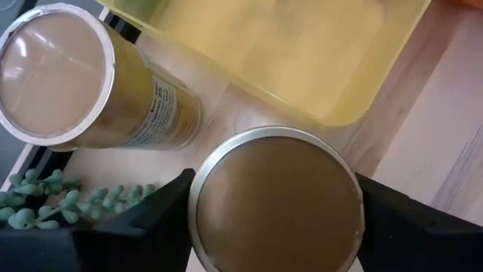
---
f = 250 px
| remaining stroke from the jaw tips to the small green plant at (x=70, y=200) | 1.7 inches. |
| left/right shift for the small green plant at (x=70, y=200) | Left by 5.0 inches. |
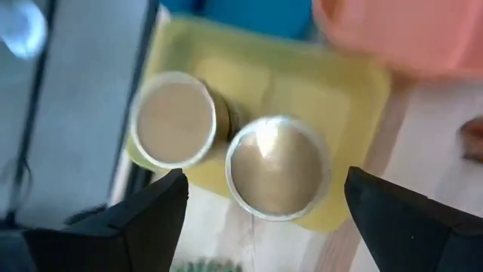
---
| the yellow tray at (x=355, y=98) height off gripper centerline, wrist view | Up by 0.4 inches. |
